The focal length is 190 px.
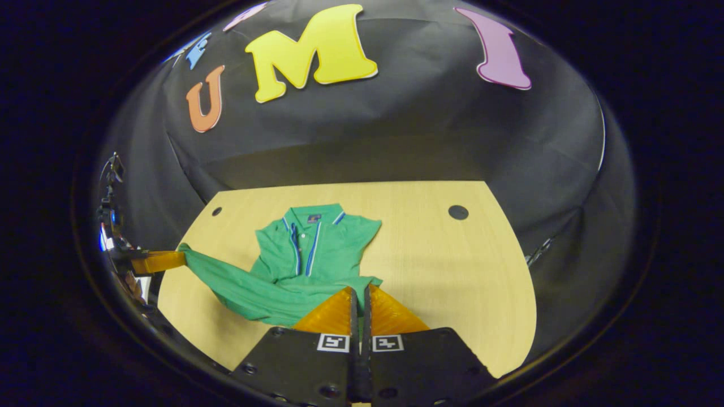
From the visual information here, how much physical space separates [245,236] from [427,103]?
60.8 cm

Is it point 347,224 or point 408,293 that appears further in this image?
point 347,224

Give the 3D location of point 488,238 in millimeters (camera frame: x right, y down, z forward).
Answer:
(296, 80, 345)

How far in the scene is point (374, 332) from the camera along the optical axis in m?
0.07

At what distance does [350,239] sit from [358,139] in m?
0.28

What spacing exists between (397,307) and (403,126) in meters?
0.41

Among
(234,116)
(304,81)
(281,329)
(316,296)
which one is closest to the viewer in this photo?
(281,329)

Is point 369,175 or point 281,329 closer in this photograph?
point 281,329

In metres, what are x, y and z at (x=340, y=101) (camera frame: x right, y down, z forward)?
(-0.052, -0.281, 0.349)

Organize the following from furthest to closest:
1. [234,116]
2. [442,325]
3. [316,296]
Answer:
[234,116] > [442,325] > [316,296]

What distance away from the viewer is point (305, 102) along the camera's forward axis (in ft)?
1.18

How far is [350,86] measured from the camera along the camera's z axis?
1.039 ft

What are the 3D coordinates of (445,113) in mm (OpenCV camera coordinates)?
(188, -243, 325)

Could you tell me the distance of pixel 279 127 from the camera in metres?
0.42

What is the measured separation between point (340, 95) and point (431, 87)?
8.01 inches

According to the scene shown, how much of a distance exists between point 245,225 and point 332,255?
1.078ft

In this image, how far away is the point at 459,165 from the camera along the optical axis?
0.45 m

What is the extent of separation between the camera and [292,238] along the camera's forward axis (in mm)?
399

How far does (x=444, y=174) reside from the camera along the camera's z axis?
489 mm

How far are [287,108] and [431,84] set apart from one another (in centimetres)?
35.9

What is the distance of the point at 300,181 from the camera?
585 millimetres

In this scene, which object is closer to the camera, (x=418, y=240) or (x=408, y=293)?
(x=408, y=293)

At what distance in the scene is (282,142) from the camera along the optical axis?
0.45 metres
